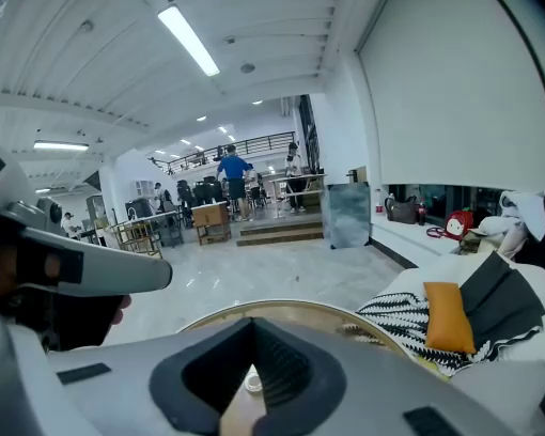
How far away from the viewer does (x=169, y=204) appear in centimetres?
358.9

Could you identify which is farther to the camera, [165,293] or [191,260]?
[191,260]

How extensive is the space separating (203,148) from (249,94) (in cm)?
271.0

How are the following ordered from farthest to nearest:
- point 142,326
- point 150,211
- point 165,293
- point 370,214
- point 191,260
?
point 150,211, point 191,260, point 370,214, point 165,293, point 142,326

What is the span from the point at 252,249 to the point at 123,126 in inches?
134.08

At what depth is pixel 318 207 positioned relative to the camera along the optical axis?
368.3 cm

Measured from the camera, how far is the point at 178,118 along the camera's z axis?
2.759 metres

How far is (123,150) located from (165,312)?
424.2 cm

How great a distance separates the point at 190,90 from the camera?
7.377 feet

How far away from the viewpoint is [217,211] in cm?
277.6

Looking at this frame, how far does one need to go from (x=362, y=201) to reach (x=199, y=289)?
2025 millimetres

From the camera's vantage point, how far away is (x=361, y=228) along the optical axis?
1.864 metres

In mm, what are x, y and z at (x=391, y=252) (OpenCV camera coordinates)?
(1226, 326, 1448)

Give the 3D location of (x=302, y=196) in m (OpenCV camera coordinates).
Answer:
(0.698, -0.504, 3.697)

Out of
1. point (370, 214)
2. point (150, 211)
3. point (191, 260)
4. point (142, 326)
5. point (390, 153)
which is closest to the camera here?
point (142, 326)

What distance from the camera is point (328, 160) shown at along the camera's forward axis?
3245 mm

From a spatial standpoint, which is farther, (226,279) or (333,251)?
(333,251)

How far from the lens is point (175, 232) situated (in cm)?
320.3

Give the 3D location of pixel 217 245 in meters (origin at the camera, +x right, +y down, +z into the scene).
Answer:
(-0.992, 0.486, 2.774)

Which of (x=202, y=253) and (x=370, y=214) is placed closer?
(x=370, y=214)

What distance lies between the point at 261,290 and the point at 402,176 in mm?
1727

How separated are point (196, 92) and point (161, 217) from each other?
2542mm

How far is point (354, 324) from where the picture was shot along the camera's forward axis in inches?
13.20
